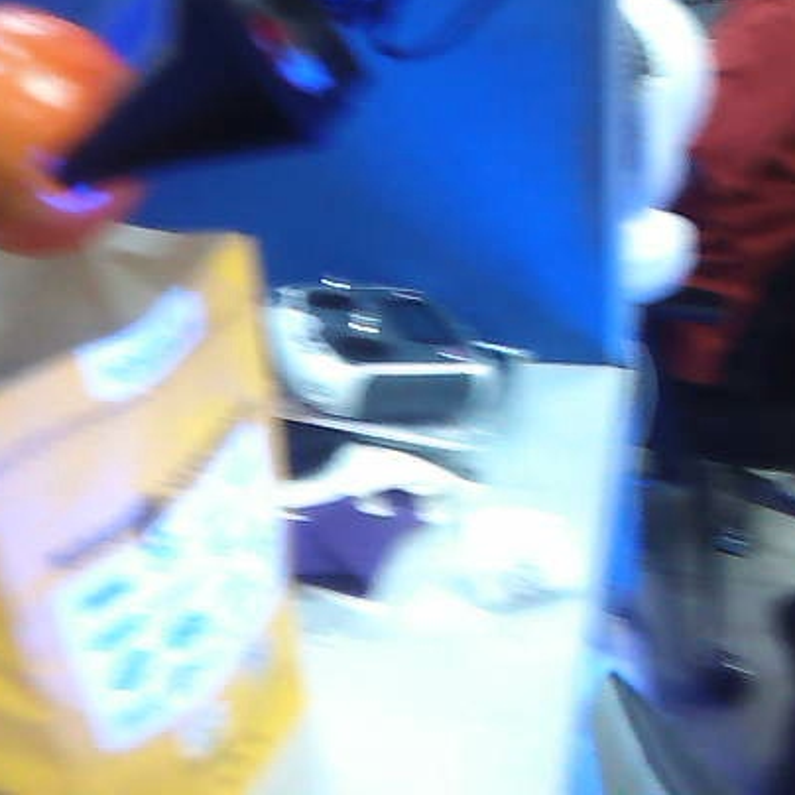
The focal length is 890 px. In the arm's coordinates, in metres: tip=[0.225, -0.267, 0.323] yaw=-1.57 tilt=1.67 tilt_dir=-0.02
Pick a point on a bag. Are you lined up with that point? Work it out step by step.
Bag: at (85, 502)
Spot straight below the gripper: below the picture
Offset right in the picture: about -0.097 m
Offset up in the picture: about 0.184 m
Picture right, in the arm's axes = (cos(yaw), sin(yaw)) = (cos(-1.57), sin(-1.57)) = (0.001, -1.000)
Picture up, in the arm's axes = (-sin(yaw), cos(yaw)) = (1.000, 0.001)
Move = offset right * picture right + offset up * picture up = -0.097 * (0.001, -1.000) + 0.184 * (1.000, 0.001) = (0.184, 0.097) m
Target = tip + move = (0.225, -0.267) + (0.184, 0.097) = (0.409, -0.170) m
Distance to move = sqrt(0.184^2 + 0.097^2) = 0.208 m
Lined up (within 0.02 m)? 0.208 >= 0.02, so no
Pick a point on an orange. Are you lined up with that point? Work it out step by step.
Orange: at (6, 117)
Spot straight below the gripper: below the picture
Offset right in the picture: about -0.084 m
Offset up in the picture: about 0.199 m
Picture right, in the arm's axes = (cos(yaw), sin(yaw)) = (cos(-1.57), sin(-1.57)) = (0.001, -1.000)
Picture up, in the arm's axes = (-sin(yaw), cos(yaw)) = (1.000, 0.001)
Move = offset right * picture right + offset up * picture up = -0.084 * (0.001, -1.000) + 0.199 * (1.000, 0.001) = (0.199, 0.084) m
Target = tip + move = (0.225, -0.267) + (0.199, 0.084) = (0.424, -0.183) m
Distance to move = sqrt(0.199^2 + 0.084^2) = 0.216 m
Lined up (within 0.02 m)? 0.216 >= 0.02, so no
